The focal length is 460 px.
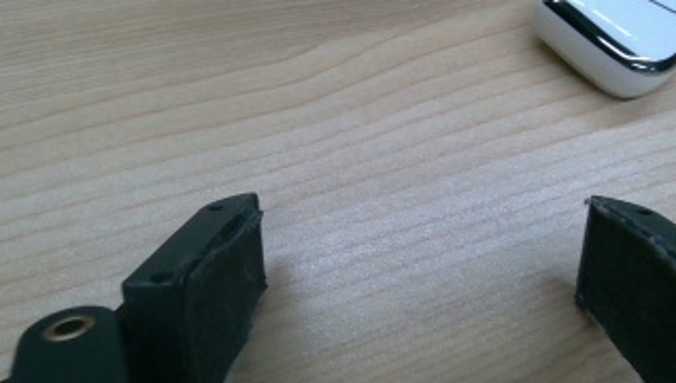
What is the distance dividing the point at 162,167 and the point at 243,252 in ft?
0.182

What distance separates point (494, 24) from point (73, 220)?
132 mm

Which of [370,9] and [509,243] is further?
[370,9]

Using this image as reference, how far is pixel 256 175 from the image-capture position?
0.122 metres

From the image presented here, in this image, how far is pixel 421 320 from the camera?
0.100 meters

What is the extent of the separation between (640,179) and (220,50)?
12.6 centimetres

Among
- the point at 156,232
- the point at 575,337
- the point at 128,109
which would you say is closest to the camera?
the point at 575,337

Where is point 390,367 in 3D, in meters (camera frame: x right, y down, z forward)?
(0.011, 0.037, 0.096)

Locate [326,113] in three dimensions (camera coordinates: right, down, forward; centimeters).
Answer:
(-0.3, -2.2, 13.1)

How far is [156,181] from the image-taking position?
0.403ft

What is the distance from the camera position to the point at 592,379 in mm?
91

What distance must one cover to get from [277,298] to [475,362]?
0.148 ft

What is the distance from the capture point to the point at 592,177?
114 millimetres

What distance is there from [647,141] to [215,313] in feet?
0.386

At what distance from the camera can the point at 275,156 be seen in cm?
12.4

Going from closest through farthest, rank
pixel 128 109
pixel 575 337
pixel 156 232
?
pixel 575 337 → pixel 156 232 → pixel 128 109

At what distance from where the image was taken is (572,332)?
0.096 metres

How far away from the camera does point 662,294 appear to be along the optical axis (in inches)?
2.52

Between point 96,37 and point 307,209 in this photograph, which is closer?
point 307,209

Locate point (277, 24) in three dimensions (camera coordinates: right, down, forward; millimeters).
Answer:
(-19, -53, 150)

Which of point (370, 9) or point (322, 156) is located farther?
point (370, 9)

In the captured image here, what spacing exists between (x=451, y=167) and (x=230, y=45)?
0.079 metres

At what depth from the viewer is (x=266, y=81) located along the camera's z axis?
0.138 metres
